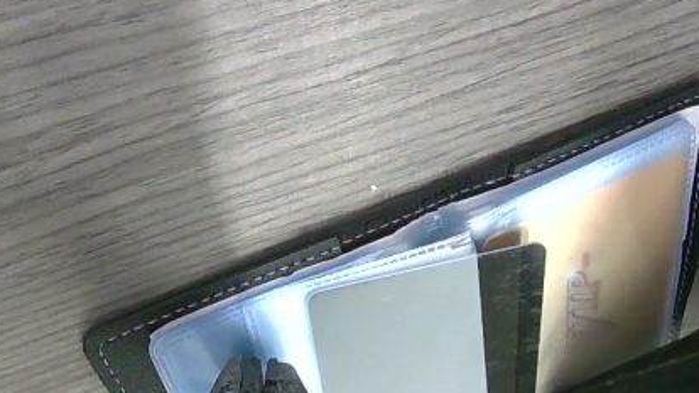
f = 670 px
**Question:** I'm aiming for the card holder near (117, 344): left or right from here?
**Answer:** left

